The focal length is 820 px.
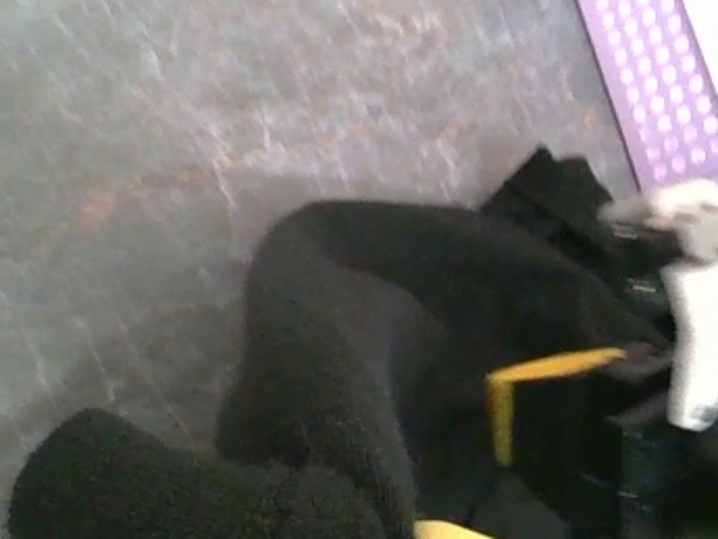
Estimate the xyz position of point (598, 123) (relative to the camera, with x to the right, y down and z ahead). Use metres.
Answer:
(0.169, -0.102, 0.568)

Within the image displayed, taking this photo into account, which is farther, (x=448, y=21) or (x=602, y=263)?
(x=448, y=21)

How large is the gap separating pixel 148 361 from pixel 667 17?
411 mm

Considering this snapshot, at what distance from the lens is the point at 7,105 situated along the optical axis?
1.067 ft

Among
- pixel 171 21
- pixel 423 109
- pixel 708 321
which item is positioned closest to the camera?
pixel 708 321

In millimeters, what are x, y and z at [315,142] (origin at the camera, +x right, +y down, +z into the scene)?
(-22, -64, 412)

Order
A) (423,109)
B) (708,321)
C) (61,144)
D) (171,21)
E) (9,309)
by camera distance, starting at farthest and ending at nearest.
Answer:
(423,109) → (171,21) → (61,144) → (9,309) → (708,321)

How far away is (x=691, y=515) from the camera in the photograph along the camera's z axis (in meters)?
0.26

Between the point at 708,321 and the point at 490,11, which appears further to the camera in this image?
the point at 490,11

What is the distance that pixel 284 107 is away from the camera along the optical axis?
16.01 inches

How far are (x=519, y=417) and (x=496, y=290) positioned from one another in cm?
11.6

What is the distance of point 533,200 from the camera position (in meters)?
0.45

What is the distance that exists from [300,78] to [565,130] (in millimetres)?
209

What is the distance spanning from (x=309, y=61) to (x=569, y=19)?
25.3 centimetres

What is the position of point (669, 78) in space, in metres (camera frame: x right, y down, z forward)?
(0.209, -0.129, 0.540)

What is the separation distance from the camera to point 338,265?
1.225ft

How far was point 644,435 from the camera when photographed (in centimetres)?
25.2

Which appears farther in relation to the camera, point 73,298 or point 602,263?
point 602,263

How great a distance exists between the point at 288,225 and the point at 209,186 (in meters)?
0.04

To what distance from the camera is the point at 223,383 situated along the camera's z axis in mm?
344

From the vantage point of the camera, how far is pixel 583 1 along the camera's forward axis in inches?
23.31

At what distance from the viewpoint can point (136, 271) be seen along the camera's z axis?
336 mm

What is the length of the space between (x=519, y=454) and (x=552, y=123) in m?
0.29
